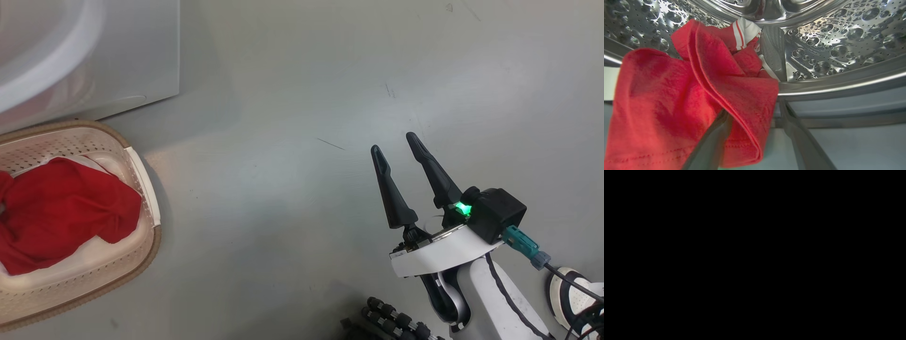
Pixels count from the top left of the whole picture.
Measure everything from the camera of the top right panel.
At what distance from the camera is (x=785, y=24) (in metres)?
0.304

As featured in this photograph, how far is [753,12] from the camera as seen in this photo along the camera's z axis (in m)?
0.306

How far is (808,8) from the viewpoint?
0.916 feet

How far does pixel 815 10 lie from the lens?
0.903 ft

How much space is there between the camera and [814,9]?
276 millimetres

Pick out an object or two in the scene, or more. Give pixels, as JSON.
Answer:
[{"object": "washing machine", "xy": [839, 35]}]
